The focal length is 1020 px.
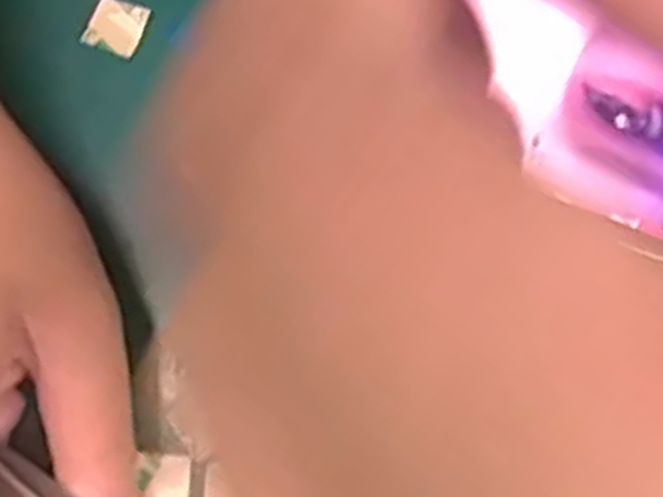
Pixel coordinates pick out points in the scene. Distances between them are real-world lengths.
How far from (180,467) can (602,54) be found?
0.520 ft

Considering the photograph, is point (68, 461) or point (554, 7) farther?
point (554, 7)

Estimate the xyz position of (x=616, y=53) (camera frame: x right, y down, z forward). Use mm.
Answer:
(79, -54, 278)

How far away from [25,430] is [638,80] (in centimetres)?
18.2

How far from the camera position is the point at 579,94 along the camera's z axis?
0.911ft

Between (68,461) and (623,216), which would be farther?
(623,216)

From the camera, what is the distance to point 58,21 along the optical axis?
29.0 centimetres

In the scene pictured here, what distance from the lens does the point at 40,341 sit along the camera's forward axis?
22.8cm

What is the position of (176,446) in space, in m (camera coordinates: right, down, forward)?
(-0.040, 0.051, 0.267)

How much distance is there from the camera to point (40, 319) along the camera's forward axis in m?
0.227

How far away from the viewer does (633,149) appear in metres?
0.273

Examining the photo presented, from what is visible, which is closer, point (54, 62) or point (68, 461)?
point (68, 461)

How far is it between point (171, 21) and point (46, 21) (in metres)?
0.035

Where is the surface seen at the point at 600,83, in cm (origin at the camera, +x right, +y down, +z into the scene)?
(7.4, -4.6, 27.8)

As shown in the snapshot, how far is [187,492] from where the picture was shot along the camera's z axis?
10.33 inches

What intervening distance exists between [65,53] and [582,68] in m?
0.144

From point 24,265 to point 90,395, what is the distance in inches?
1.37

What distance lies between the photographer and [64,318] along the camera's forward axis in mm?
230

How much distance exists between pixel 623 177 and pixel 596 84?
1.09 inches

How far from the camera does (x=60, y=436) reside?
23.6 centimetres

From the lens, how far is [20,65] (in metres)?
0.283
